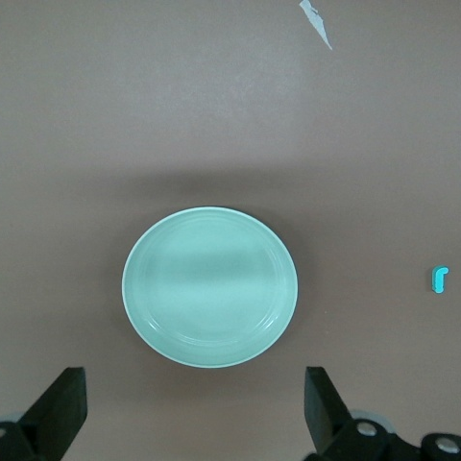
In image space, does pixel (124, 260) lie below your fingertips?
No
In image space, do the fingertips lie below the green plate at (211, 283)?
Yes
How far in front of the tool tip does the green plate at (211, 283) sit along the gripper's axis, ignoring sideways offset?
About 27.5 cm
